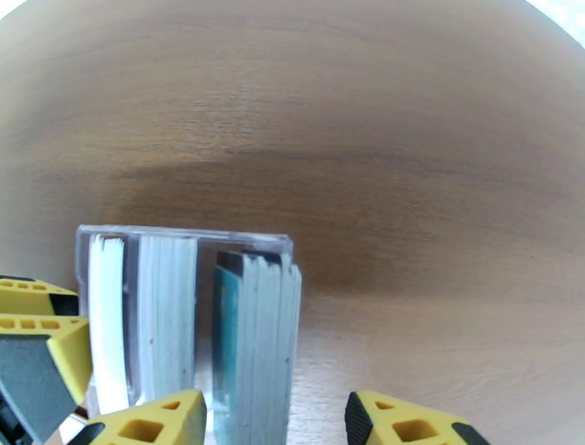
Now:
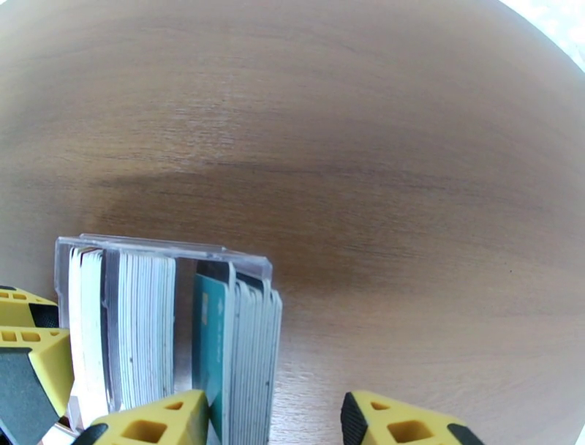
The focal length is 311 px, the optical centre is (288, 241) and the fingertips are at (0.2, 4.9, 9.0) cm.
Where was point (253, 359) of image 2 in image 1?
[272, 335]
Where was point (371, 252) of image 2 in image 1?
[393, 237]
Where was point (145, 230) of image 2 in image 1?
[167, 219]
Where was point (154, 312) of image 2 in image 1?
[175, 293]
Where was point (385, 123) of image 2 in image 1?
[401, 109]
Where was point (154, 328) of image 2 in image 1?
[175, 309]
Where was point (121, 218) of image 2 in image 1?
[143, 208]
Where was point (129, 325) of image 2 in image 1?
[150, 307]
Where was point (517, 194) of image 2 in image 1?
[535, 179]
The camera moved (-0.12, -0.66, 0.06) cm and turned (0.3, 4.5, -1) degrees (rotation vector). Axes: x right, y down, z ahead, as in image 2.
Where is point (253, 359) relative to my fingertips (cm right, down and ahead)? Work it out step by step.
Same point in image 1: (272, 335)
Lens distortion: too large to triangulate
Depth by eye: about 8.5 cm
Right of the camera: about -1.0 cm
Down from the camera: about 3.4 cm
Offset = (right, down, depth) - fingertips = (-1.0, 3.4, 8.5) - (0.2, 4.9, 9.0) = (-1.2, -1.5, -0.5) cm
Is that point where the fingertips would close? maybe
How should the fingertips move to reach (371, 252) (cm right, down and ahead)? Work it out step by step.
Same point in image 1: (393, 237)
Lens distortion: small
Without the rotation = (393, 237) rotated by (-0.3, -4.5, 1) degrees = (366, 240)
Parallax in y = 240 - 252 = -12 px
Pixels from centre = 240 - 241 = -1 px
Depth = (focal length * move down - pixels from centre * move ahead) / parallax = (311 * (-0.66) - (-1) * 0.06) / (-12) = (-205.26 - (-0.06)) / (-12) = -205.2 / (-12) = 17.1 cm
Right of the camera = (x - centre x) * depth / focal length = (371 - 288) * 17.1 / 311 = 4.6 cm
Down from the camera = (y - centre y) * depth / focal length = (252 - 241) * 17.1 / 311 = 0.6 cm
Offset = (right, down, depth) - fingertips = (4.6, 0.6, 17.1) - (0.2, 4.9, 9.0) = (4.4, -4.3, 8.1) cm
Is that point where the fingertips would close? no
